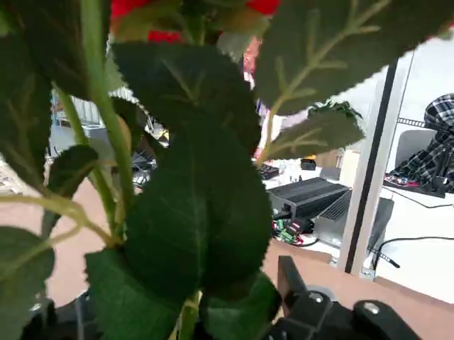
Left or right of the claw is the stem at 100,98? Looks like left.
